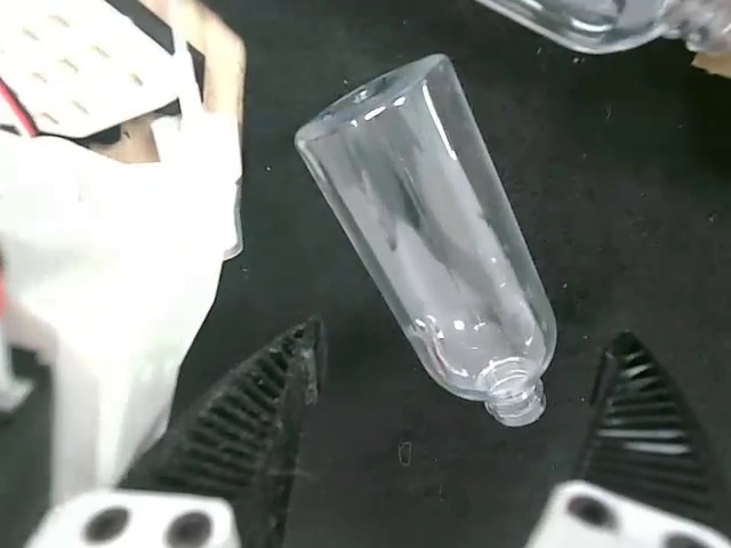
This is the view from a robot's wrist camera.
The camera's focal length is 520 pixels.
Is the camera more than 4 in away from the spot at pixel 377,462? Yes.
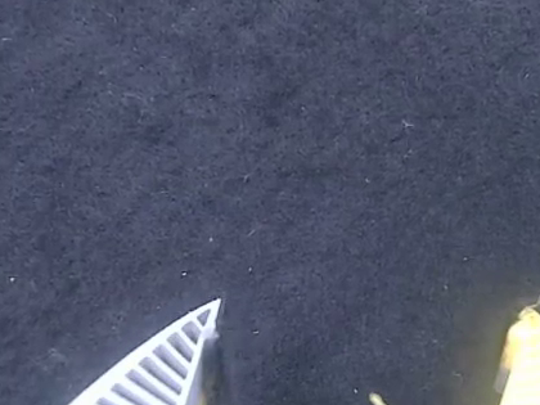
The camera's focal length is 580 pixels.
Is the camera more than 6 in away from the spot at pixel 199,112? Yes.
